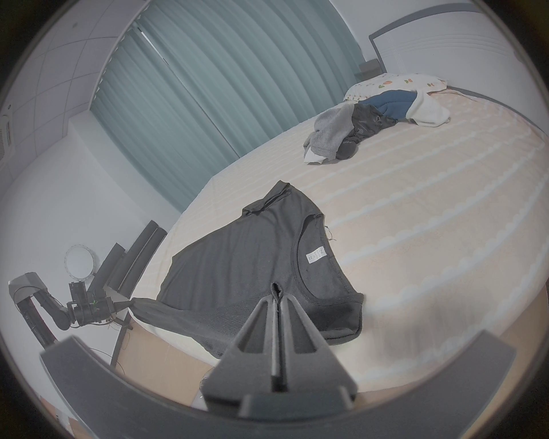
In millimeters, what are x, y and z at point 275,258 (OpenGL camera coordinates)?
(3, -74, -280)

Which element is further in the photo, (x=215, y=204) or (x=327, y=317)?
(x=215, y=204)

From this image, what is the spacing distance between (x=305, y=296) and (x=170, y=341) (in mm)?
394

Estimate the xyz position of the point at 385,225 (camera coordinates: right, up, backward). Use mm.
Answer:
(175, -9, -200)

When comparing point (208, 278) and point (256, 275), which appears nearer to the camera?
point (256, 275)

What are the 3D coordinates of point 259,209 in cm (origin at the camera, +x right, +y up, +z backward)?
(-4.3, 3.1, -42.4)

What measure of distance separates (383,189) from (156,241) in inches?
100.98

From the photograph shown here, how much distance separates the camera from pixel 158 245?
6.044ft

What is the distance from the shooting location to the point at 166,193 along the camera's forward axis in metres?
2.136

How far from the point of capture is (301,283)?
21.6cm

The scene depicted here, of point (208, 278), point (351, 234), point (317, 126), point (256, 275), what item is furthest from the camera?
point (317, 126)

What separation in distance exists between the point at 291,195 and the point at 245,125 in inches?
55.74

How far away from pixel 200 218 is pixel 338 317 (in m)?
0.757

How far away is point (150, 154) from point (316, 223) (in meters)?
2.441

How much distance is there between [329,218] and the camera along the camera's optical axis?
276mm

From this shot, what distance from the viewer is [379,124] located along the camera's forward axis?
1.226ft

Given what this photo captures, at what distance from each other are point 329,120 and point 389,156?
207 millimetres

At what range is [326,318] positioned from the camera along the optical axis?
0.148 metres

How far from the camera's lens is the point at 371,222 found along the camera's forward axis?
219 mm

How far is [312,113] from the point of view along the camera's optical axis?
4.159 feet

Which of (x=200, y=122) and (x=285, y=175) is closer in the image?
(x=285, y=175)

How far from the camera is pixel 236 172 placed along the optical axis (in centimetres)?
100.2

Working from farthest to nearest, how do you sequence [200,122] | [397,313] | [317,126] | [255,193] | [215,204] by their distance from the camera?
[200,122] → [215,204] → [255,193] → [317,126] → [397,313]
